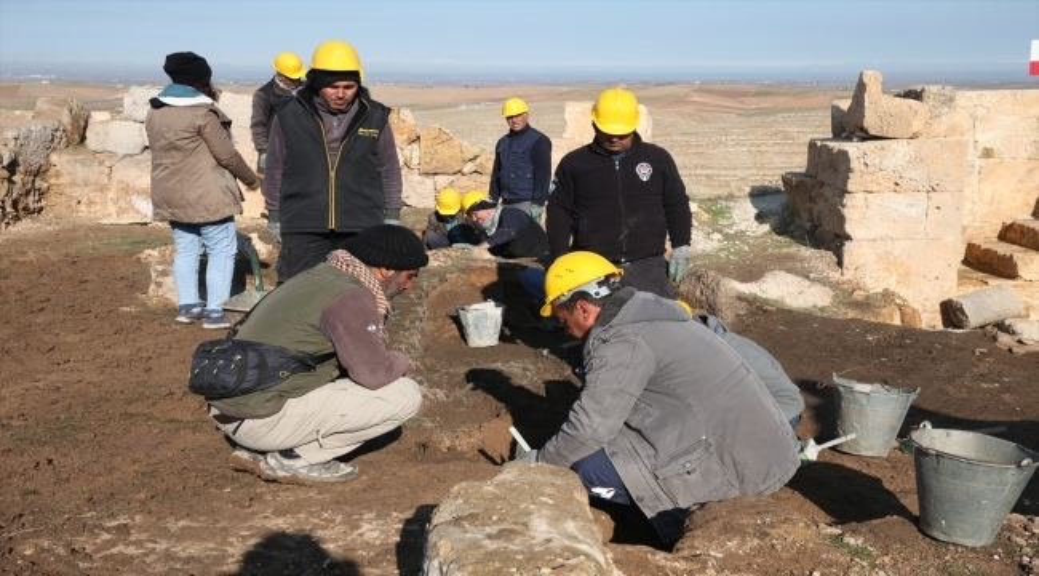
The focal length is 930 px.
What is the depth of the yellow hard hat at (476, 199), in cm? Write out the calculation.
Opposite edges: (461, 209), (490, 196)
Actual size ≈ 31.1 cm
Size in the image = √((490 - 461)² + (209 - 196)²) = 32 px
Distance = focal length × actual size / size in the image = 930 × 31.1 / 32 = 903.8 cm
